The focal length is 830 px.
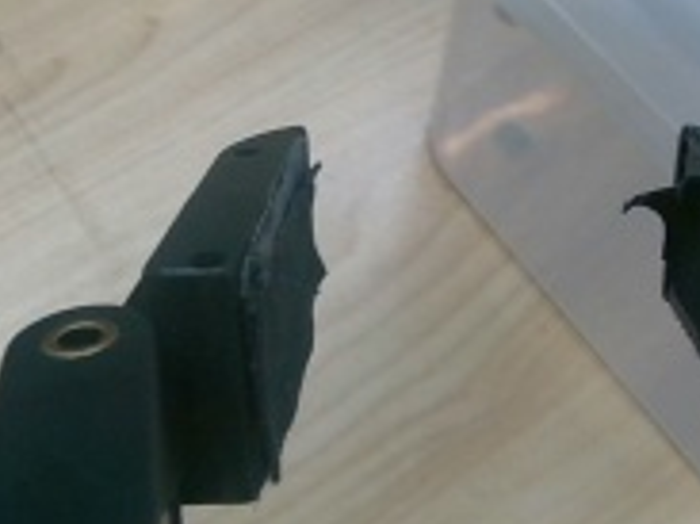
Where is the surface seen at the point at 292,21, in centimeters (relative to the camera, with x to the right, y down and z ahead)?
(-1.9, -8.4, 28.8)

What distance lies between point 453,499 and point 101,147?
0.149 m

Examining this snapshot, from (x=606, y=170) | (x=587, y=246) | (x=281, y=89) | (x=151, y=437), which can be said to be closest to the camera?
(x=151, y=437)

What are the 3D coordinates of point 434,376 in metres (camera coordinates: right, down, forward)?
(0.024, 0.032, 0.238)

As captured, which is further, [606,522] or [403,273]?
[403,273]

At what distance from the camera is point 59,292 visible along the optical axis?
24.4 centimetres

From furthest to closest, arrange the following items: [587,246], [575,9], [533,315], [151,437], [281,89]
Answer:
[281,89] → [533,315] → [587,246] → [575,9] → [151,437]

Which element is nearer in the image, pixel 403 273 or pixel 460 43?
pixel 460 43

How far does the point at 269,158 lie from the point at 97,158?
0.175 m

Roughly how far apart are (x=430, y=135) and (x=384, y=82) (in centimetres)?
2.6

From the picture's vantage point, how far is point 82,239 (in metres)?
0.251

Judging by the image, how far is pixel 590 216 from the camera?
0.682 feet

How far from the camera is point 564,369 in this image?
24.0 cm

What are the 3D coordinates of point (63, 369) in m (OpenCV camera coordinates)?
(-0.024, 0.009, 0.073)

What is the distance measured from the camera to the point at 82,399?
0.069 meters

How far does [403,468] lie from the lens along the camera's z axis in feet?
0.745

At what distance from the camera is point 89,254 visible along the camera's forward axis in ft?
0.819

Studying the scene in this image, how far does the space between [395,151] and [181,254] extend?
0.191 meters

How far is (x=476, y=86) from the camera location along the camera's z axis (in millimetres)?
222

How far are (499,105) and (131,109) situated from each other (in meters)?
0.122

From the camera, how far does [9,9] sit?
11.19 inches

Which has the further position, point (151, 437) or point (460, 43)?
point (460, 43)
